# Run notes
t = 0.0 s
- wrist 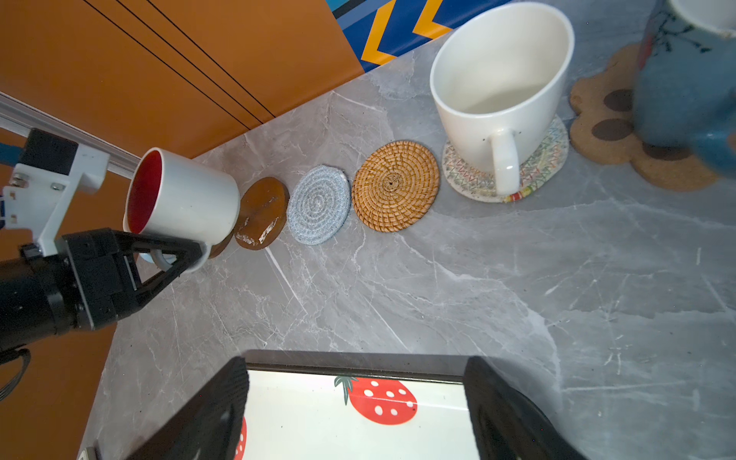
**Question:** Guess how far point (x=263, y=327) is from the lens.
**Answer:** I'd estimate 33.4cm.

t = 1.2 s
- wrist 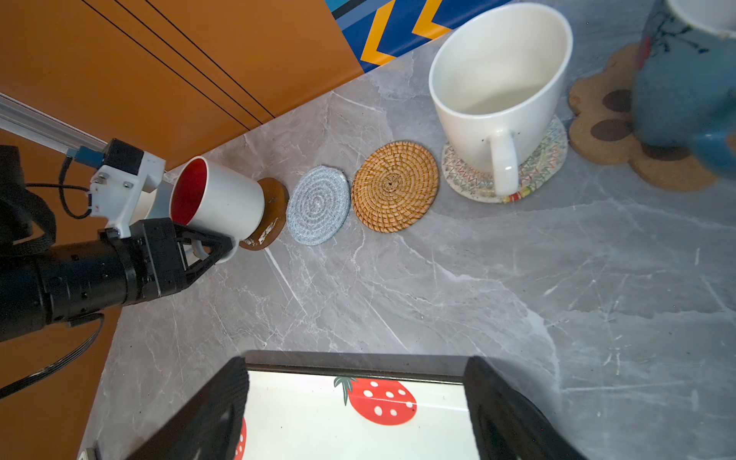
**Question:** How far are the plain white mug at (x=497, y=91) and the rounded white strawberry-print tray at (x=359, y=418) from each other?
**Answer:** Best guess: 29.8cm.

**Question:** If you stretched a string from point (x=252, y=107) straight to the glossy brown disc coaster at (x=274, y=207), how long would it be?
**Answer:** About 23.2cm, straight-line.

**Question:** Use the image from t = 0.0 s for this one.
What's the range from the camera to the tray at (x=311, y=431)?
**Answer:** That's 25.9cm.

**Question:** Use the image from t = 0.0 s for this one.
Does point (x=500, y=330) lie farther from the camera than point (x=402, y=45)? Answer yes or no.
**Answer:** No

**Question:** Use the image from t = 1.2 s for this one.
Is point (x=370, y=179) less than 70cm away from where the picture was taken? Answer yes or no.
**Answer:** Yes

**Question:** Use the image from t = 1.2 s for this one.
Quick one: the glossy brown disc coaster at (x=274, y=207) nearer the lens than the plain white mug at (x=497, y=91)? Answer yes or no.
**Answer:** No

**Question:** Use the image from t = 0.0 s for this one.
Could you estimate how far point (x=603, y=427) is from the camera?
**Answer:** Approximately 16.8cm.

